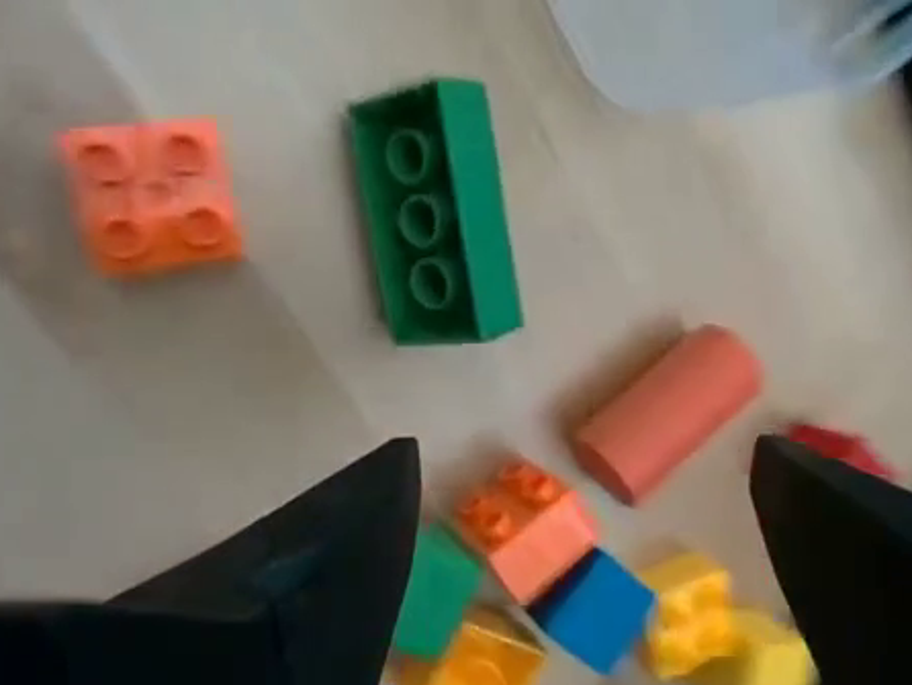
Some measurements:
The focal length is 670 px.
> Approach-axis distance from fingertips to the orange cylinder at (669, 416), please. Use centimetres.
9.4 cm
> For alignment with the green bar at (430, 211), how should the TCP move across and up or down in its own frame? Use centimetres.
3.5 cm left; 3.3 cm up
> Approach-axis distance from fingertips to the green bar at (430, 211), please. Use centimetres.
8.2 cm
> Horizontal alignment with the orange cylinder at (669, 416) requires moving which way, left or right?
right
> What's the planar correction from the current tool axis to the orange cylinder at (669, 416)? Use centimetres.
3.5 cm right; 3.2 cm down
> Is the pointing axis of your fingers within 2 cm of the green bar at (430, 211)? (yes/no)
no
